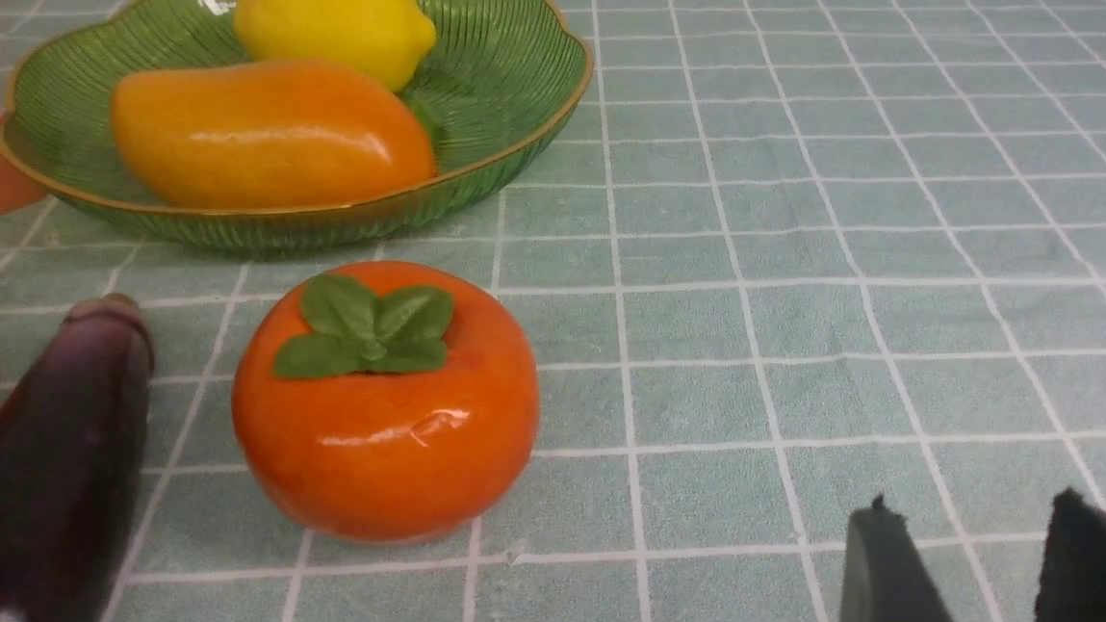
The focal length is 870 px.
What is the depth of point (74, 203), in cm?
32.7
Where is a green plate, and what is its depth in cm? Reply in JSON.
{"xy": [481, 177], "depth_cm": 34.1}
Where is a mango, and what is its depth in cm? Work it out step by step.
Position in the image: (269, 134)
Edge pixels: (271, 62), (276, 209)
Size in pixels = √((276 - 271)² + (209 - 62)²) = 147 px
True size ≈ 5.8 cm
Depth = focal length × true size / size in pixels = 870 × 5.8 / 147 = 34.3 cm
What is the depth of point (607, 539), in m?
0.26
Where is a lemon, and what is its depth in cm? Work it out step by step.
Position in the image: (336, 35)
Edge pixels: (244, 46), (433, 46)
Size in pixels = 433 - 244 = 189 px
True size ≈ 8.9 cm
Depth = focal length × true size / size in pixels = 870 × 8.9 / 189 = 41.0 cm
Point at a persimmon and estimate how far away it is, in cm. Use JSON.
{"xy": [384, 403], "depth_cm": 21.9}
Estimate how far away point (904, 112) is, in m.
0.45
